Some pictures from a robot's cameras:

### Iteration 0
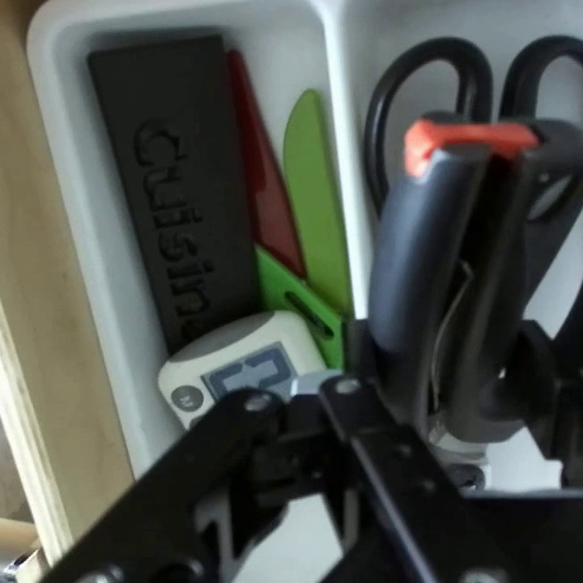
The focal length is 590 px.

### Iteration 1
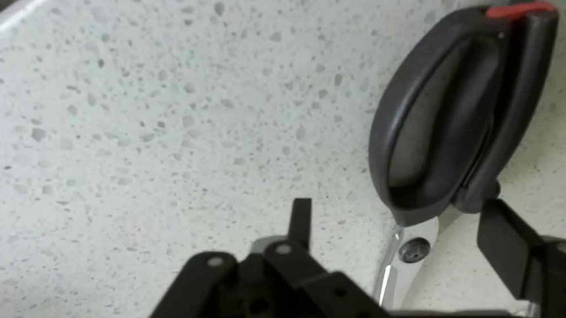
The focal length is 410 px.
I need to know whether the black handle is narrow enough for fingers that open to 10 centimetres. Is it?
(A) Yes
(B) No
(A) Yes
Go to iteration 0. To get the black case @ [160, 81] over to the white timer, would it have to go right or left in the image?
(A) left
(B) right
(B) right
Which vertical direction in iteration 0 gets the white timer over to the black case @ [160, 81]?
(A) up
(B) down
(A) up
